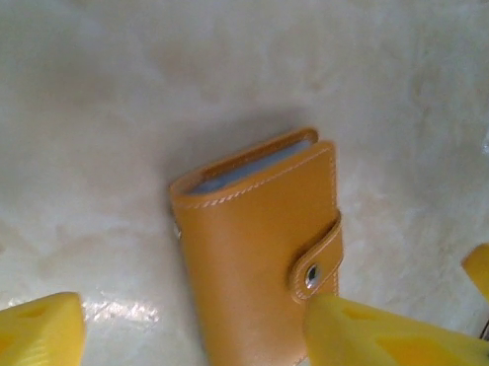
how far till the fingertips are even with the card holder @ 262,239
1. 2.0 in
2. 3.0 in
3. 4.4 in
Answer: 1.
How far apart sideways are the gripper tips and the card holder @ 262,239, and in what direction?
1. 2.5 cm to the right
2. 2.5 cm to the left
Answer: 1.
